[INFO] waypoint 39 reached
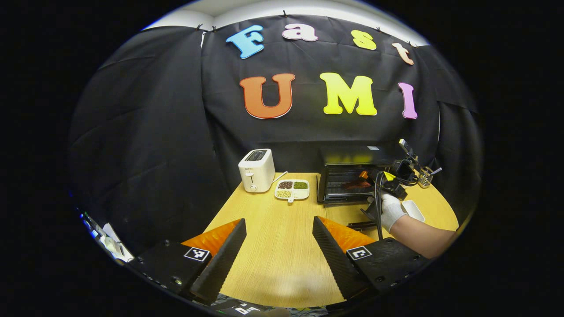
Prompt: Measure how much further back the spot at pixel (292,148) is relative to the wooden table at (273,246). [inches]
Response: About 17.3 inches.

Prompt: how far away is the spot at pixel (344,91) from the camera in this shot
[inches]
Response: I'd estimate 25.2 inches.

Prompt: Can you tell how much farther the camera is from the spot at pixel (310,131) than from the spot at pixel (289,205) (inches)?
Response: By about 8.6 inches.

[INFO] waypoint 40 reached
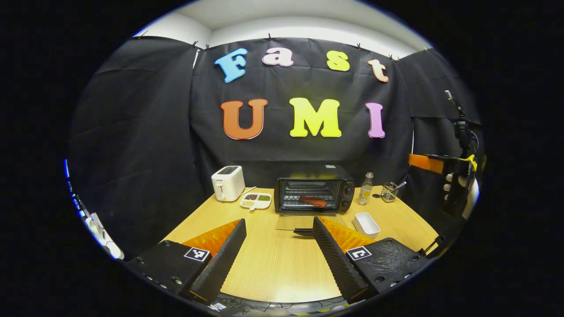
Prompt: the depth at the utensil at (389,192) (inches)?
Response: Depth: 22.6 inches.

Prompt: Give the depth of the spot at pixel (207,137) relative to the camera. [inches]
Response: It's roughly 32.8 inches from the lens.

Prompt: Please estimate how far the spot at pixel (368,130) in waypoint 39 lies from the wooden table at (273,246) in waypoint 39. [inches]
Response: My estimate is 31.8 inches.

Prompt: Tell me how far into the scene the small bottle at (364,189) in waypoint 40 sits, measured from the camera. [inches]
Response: Approximately 23.0 inches.

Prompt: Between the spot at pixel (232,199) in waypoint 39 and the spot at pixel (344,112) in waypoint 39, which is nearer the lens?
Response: The spot at pixel (232,199) in waypoint 39 is closer to the camera.

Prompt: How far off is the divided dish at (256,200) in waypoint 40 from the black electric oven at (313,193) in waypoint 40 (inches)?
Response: Close to 11.3 inches.

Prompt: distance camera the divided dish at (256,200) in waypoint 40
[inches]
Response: Roughly 26.6 inches from the viewpoint.

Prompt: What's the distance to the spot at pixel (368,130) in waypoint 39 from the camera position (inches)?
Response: The spot at pixel (368,130) in waypoint 39 sits about 27.4 inches away.

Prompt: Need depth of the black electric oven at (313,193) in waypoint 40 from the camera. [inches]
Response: Looks like 27.0 inches.

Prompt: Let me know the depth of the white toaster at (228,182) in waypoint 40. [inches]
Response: Depth: 25.4 inches.

